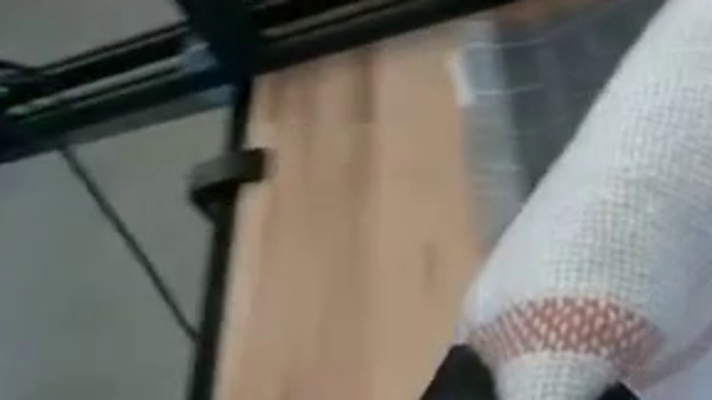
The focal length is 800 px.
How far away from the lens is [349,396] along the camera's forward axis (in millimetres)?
430

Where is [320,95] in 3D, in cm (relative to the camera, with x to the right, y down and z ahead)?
(-2.4, -7.6, 60.5)

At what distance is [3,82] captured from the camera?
754 mm

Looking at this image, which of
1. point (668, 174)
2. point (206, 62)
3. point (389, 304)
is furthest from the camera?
point (206, 62)

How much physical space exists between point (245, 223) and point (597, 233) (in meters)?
0.47

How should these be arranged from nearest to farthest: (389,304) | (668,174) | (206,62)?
(668,174)
(389,304)
(206,62)

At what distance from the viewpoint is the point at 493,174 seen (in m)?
0.49

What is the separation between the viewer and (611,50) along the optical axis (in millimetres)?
512

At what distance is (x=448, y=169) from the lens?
1.660ft

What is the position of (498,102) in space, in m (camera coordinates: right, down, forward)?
(0.094, -0.064, 0.524)

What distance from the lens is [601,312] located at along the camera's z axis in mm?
87

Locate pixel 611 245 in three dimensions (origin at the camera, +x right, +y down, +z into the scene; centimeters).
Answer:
(3.0, 0.5, 9.1)

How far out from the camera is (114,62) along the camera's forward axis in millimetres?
723

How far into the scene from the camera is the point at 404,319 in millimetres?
447

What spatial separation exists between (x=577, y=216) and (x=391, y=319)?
36.1 cm

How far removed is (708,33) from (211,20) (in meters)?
0.54

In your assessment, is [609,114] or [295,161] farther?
[295,161]

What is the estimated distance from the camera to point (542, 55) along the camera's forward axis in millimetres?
537

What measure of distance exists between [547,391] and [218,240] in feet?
1.58

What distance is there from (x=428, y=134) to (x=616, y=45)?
0.14 meters

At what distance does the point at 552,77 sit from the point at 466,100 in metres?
0.06

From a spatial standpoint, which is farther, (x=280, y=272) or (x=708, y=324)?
(x=280, y=272)
